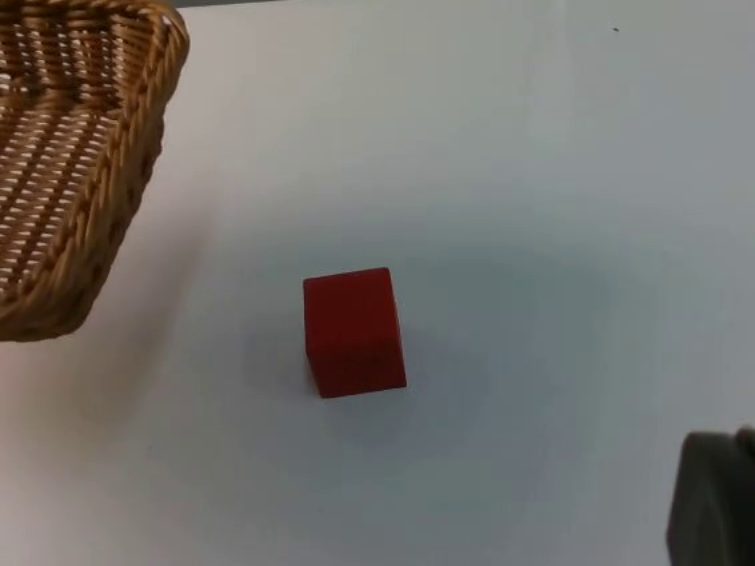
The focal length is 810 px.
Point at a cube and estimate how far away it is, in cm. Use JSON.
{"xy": [355, 333], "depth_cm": 42.3}
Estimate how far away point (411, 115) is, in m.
0.62
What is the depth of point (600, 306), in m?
0.48
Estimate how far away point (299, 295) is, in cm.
51.0
